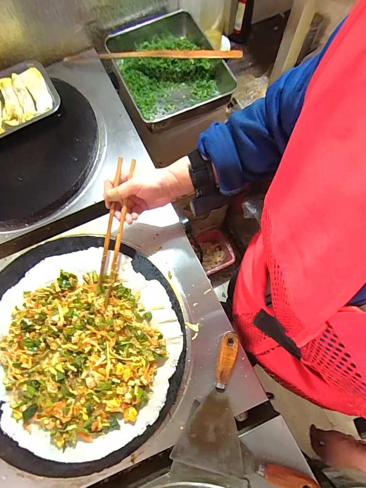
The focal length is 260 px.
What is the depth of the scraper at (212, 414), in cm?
42.6
